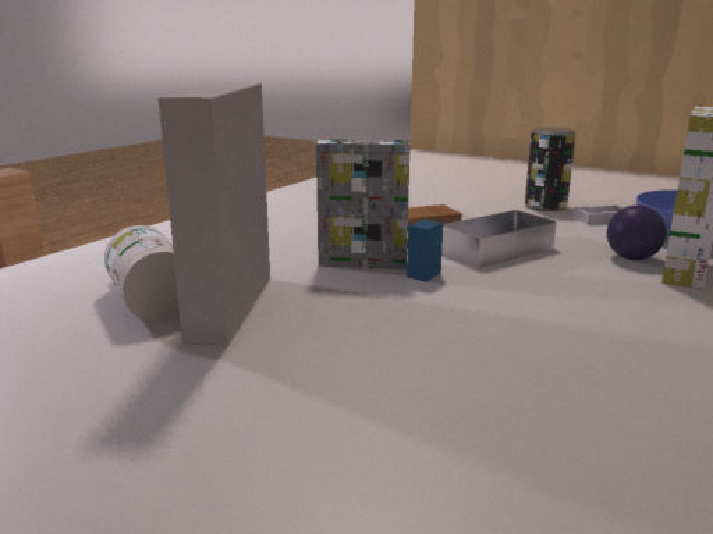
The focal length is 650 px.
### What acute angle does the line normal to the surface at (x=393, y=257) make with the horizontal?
0°.

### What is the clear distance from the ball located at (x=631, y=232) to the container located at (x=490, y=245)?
6.0 cm.

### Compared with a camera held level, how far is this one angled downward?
20°.

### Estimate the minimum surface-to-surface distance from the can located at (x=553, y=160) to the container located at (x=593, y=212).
3.8 cm.

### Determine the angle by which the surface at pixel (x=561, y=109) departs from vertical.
0°.

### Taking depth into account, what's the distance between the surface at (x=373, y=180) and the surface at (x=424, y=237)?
8.7 cm.

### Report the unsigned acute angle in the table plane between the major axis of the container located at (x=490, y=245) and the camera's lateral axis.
34°.

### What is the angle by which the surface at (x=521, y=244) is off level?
90°.

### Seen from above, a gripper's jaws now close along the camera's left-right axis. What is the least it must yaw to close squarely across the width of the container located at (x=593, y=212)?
75°.

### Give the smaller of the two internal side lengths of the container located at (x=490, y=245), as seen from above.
6.9 cm.

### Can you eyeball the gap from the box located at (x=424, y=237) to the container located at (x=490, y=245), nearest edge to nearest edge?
5.0 cm.

